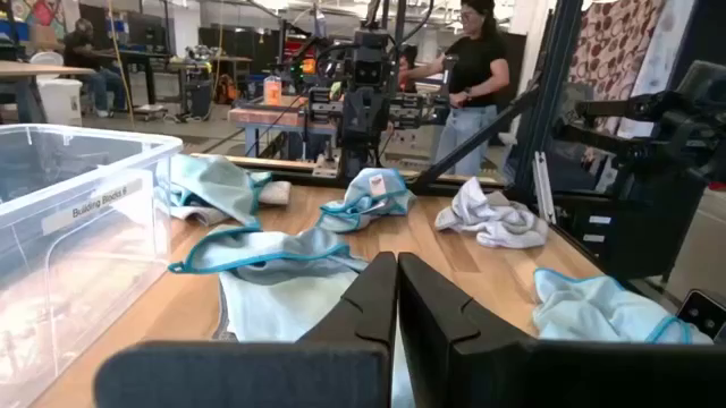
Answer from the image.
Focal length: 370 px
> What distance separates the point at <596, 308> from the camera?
0.365 m
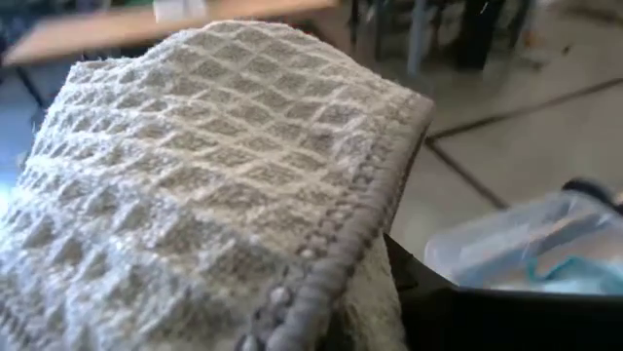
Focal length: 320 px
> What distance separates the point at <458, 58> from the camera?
3.095 m
